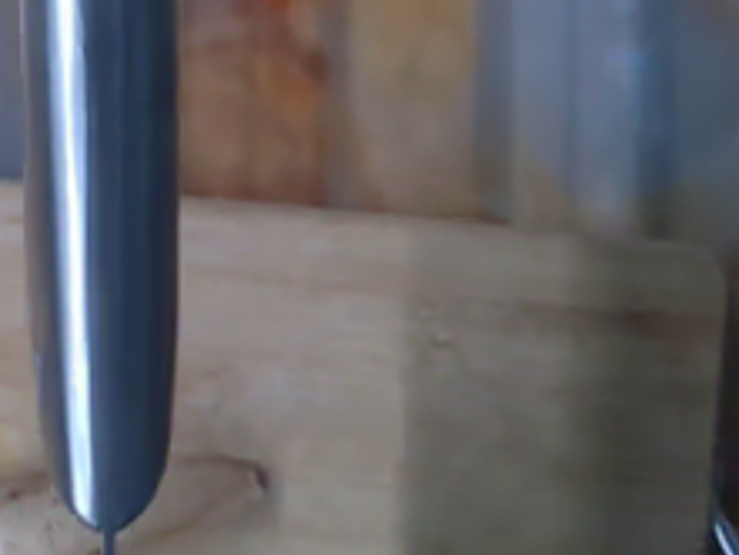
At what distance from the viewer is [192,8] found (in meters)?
0.377

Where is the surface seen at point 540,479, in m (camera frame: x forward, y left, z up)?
(0.369, -0.040, -0.048)

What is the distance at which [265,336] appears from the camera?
36.0 centimetres

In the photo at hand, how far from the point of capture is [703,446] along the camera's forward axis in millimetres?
375

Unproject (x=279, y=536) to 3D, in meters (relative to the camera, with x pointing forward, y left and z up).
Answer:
(0.359, 0.021, -0.062)

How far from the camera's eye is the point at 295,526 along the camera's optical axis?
35.9cm

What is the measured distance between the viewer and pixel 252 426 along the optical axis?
359mm

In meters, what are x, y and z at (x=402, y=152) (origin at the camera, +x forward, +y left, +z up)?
(0.383, -0.008, 0.031)

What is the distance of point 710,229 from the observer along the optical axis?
394mm

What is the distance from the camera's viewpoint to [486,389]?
368 millimetres

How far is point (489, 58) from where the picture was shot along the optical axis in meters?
0.387

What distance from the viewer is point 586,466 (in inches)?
14.60

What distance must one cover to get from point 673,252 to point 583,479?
5.8 cm
